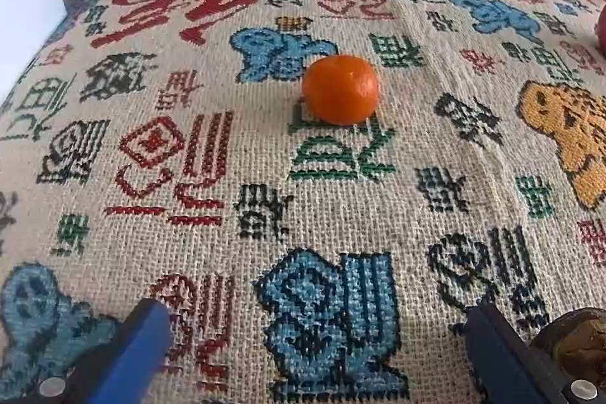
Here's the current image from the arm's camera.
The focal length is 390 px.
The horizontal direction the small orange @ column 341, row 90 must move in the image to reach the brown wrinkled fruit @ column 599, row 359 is right.
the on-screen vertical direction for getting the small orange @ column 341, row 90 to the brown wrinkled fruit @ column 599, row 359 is down
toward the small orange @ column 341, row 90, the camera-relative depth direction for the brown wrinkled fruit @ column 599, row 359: farther
